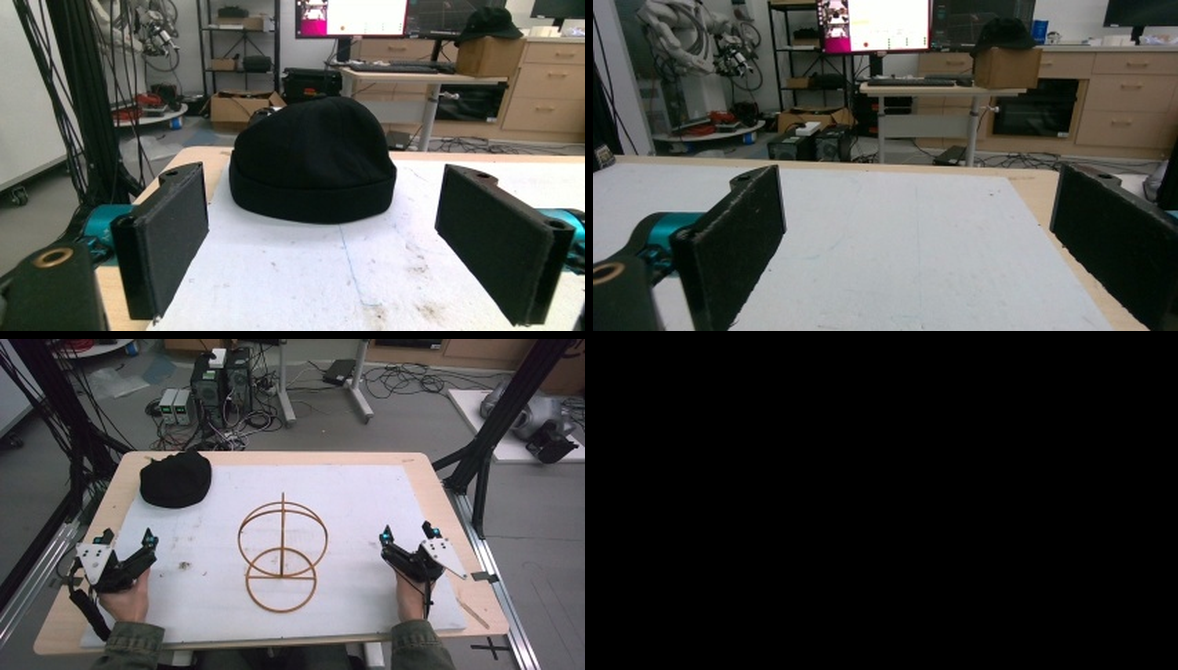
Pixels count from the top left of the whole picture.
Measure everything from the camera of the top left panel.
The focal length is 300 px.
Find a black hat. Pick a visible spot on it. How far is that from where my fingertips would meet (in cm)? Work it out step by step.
Where the fingertips would meet: at (319, 181), depth ≈ 11.2 cm
Black hat: at (313, 162), depth ≈ 27.4 cm
Forward = object depth - fingertip depth = 27.4 - 11.2 = 16.2 cm
Right of the fingertips ≈ 1.0 cm
Down from the fingertips ≈ -0.9 cm
Distance = sqrt(forward^2 + right^2 + down^2) = sqrt(16.2^2 + 1.0^2 + (-0.9)^2) = 16.3 cm
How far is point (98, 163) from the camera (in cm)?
105.0
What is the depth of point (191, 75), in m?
3.04
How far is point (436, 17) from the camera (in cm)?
169.8
